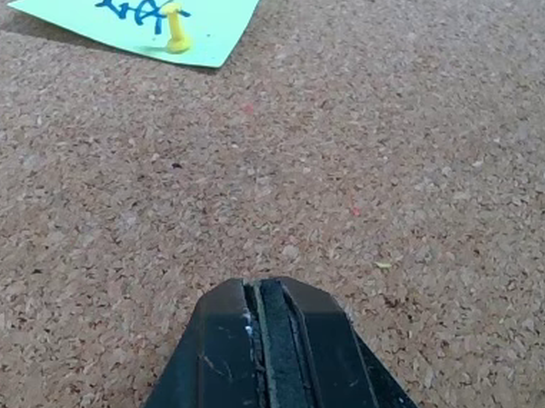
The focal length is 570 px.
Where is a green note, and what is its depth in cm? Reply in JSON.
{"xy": [107, 2], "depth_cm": 18.9}
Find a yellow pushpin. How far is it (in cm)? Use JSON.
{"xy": [180, 43], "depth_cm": 17.2}
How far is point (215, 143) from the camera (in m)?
0.14
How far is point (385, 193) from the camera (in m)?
0.13
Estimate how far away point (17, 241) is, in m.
0.12
